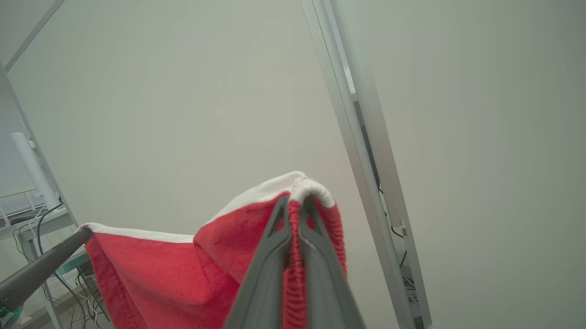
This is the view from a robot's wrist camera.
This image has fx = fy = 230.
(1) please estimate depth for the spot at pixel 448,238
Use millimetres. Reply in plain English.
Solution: About 404 millimeters.
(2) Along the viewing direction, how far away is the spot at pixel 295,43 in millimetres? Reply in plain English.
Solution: That's 383 millimeters.
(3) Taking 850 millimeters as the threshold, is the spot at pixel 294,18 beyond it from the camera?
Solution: No
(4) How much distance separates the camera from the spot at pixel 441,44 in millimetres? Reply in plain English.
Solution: That's 334 millimeters.
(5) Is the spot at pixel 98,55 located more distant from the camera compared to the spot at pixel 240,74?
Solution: Yes
